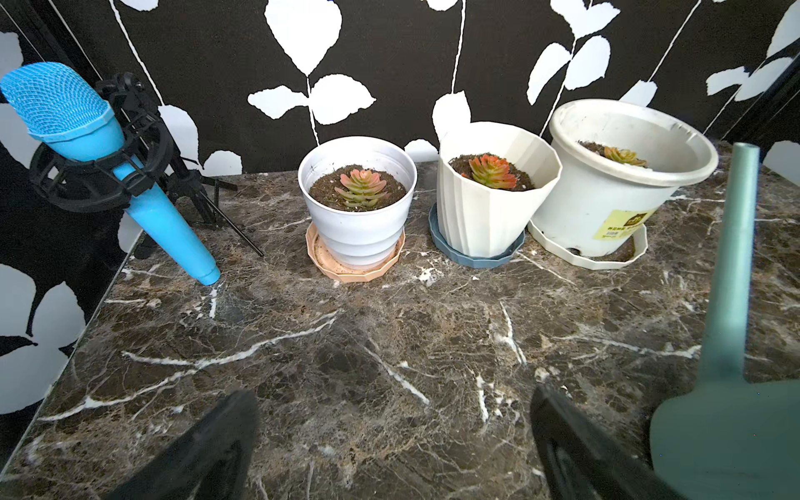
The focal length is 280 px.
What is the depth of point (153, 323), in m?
0.32
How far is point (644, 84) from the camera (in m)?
0.53
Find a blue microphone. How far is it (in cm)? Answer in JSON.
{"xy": [68, 117], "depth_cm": 19.2}
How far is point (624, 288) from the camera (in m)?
0.36
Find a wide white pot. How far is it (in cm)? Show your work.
Pixel: (484, 216)
Endpoints: (445, 238), (522, 129)
Size in pixels = √((522 - 445)² + (238 - 129)²) = 133 px
Real size ≈ 16.2 cm
Distance from the camera = focal length · real size / size in pixels = 280 · 16.2 / 133 = 34.1 cm
